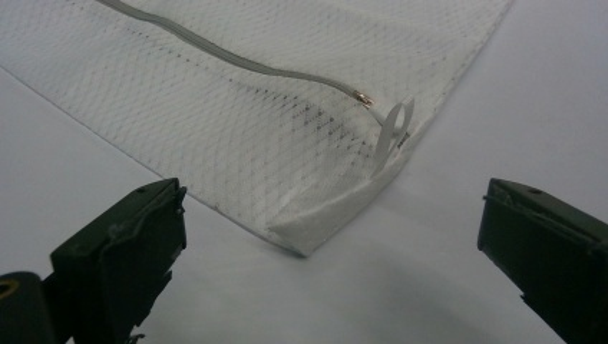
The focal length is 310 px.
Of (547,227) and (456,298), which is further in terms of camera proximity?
(456,298)

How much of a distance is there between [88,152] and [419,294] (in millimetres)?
185

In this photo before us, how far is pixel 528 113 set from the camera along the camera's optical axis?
0.170 metres

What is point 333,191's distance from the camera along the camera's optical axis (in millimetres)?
150

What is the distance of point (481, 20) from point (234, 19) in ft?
0.570

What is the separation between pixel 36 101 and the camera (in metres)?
0.195

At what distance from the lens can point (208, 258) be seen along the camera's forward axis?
0.458 ft

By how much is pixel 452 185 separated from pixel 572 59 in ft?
0.412

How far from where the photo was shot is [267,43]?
0.215 meters

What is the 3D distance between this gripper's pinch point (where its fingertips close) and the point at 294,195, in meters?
0.041

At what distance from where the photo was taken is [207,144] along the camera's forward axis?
171mm

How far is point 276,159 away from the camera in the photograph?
0.162 m

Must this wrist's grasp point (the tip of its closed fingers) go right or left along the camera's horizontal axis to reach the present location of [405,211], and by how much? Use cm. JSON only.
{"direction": "right", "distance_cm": 3.9}

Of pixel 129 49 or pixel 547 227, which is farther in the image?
pixel 129 49

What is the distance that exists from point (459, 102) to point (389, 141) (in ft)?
0.169

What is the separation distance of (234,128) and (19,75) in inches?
6.27

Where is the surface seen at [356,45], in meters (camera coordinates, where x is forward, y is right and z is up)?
(0.208, 0.035, 0.084)

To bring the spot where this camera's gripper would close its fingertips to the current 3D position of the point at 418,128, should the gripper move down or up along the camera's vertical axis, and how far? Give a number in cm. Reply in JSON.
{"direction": "up", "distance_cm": 3.0}

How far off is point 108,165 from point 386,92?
16.1cm

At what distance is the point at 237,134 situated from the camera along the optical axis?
0.174 metres

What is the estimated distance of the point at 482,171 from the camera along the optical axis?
0.503 feet

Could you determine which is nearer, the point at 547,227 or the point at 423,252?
the point at 547,227

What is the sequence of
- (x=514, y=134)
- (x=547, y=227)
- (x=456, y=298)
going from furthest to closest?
1. (x=514, y=134)
2. (x=456, y=298)
3. (x=547, y=227)

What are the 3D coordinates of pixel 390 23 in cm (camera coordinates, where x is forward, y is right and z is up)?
(21.7, 6.1, 10.4)

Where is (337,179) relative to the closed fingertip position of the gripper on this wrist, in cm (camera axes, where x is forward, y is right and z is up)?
(4.1, 0.8, 0.2)

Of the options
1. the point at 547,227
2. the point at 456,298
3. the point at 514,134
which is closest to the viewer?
the point at 547,227

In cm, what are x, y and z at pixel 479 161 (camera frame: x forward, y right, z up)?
(15.6, 8.9, 0.5)
